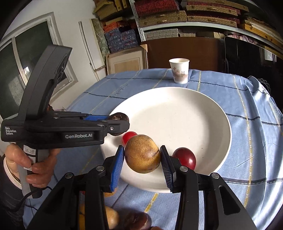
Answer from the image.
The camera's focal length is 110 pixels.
1. How much distance separates the camera from the dark red plum at <185, 157> (centimeters)?
12.7
2. Please tell me the depth of point <136, 78> as seen from the camera. (Unit: centimeters)
48.8
3. Could you work out the distance between the brown-yellow round fruit at <142, 155> and point <133, 61> (centimeters)?
132.0
4. Point <152, 146> is how far from the dark red plum at <185, 157> (centimeters)?
5.1
5. Please tell me the depth of the brown-yellow round fruit at <142, 155> as seen from the camera. (Unit: centimeters)
10.5
6. Does point <133, 61> appear closer to the camera than point <87, 111> in this picture?
No
